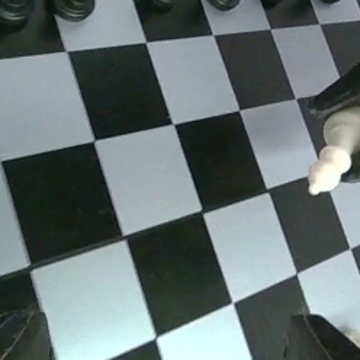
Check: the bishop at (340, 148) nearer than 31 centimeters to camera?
yes

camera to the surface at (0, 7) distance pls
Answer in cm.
about 17.0 centimeters

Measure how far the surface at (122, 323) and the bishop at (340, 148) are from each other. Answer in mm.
about 87 millimeters

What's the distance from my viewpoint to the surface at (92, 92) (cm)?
about 18.6 centimeters

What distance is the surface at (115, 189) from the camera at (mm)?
about 183 millimeters

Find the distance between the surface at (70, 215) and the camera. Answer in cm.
about 17.3 centimeters

